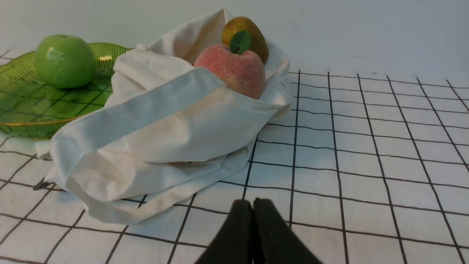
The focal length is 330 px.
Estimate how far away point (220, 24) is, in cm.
42.5
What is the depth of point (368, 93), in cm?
51.8
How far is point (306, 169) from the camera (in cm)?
36.6
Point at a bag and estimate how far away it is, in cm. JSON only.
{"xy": [165, 141], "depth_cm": 29.0}
